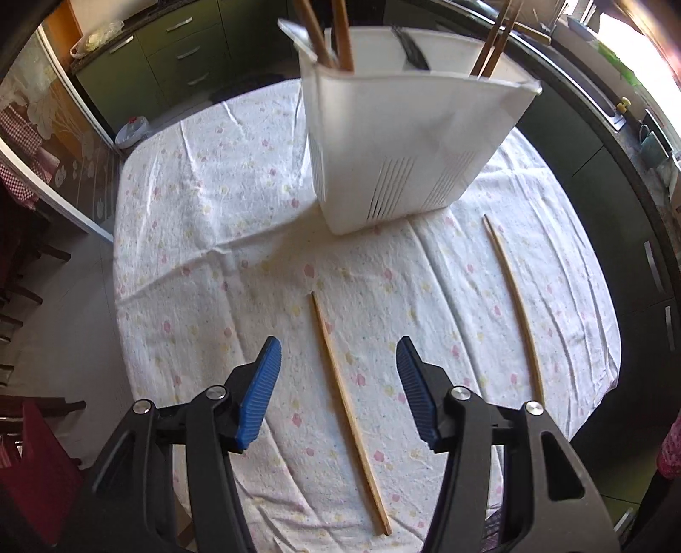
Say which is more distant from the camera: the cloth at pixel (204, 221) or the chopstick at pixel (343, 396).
The cloth.

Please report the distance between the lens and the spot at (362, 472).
17.4 centimetres.

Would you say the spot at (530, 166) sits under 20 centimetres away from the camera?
No.

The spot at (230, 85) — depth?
130.8 centimetres.

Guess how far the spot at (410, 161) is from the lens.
14.7 centimetres.

